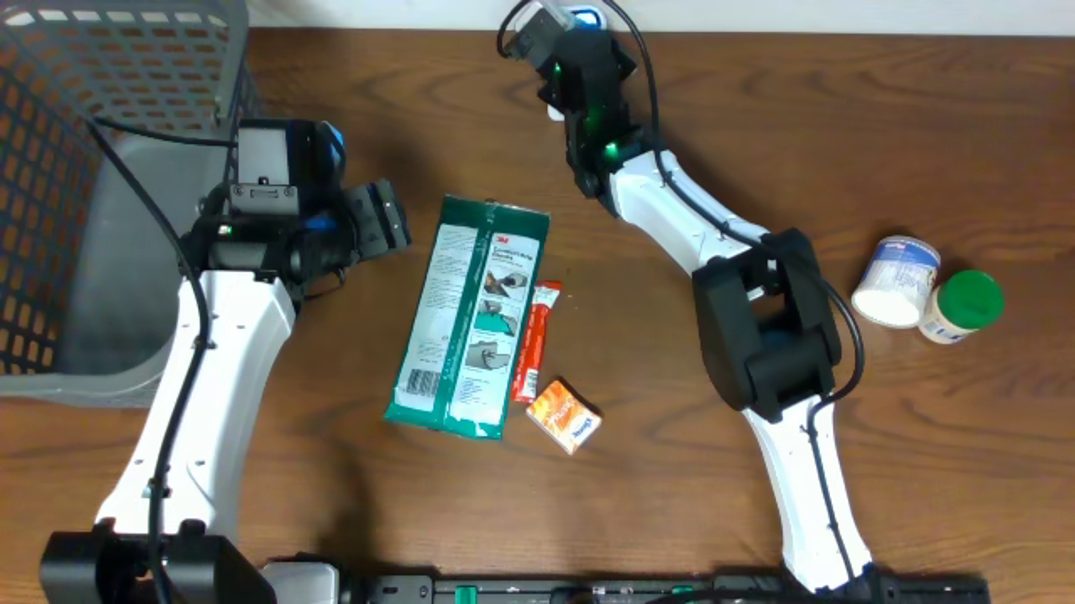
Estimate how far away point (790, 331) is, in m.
0.600
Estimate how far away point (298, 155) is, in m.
0.592
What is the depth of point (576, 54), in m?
0.730
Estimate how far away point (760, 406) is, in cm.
60.5
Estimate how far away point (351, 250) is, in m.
0.695
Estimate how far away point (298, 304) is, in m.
0.556
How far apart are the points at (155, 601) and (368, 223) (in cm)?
35.9
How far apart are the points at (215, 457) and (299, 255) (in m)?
0.159
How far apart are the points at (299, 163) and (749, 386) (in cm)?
38.7
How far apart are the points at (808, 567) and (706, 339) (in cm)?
23.2
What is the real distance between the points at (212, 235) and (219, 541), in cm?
22.2
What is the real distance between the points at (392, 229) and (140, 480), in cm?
34.6
